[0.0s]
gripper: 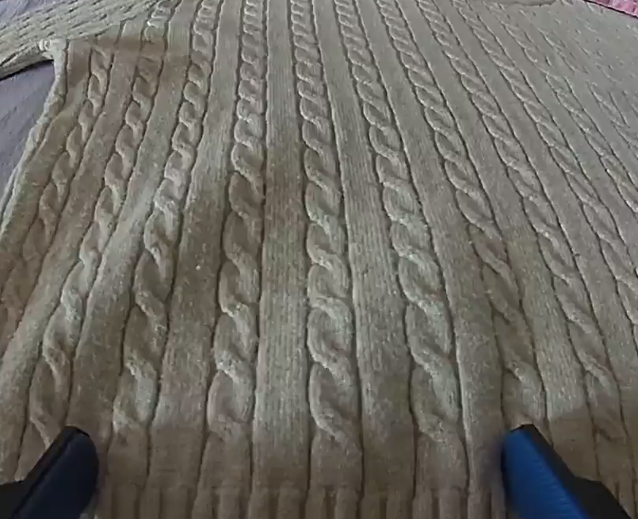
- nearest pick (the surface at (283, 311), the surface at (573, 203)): the surface at (283, 311)
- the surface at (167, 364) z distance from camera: 120 mm
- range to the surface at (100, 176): 169 mm
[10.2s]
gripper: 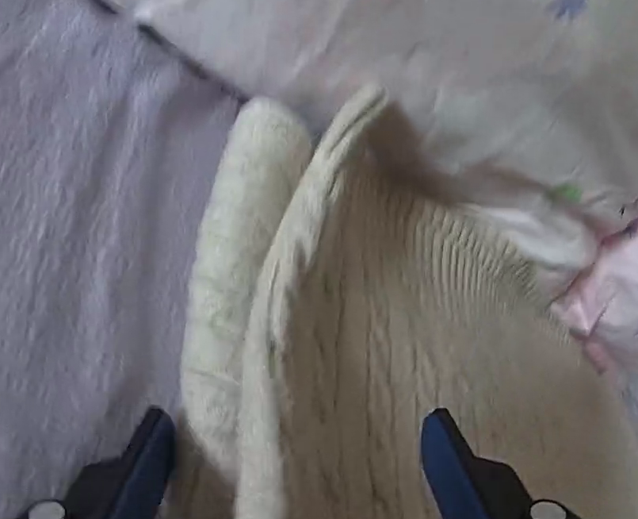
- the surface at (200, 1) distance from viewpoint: 143 mm
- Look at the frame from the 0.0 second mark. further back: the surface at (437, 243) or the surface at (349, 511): the surface at (437, 243)
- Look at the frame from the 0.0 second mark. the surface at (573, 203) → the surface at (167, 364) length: 153 mm
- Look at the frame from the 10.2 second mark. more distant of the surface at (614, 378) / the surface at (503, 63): the surface at (614, 378)
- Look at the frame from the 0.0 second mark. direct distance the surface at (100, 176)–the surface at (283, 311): 93 mm
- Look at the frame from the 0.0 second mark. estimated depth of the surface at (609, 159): 194 mm
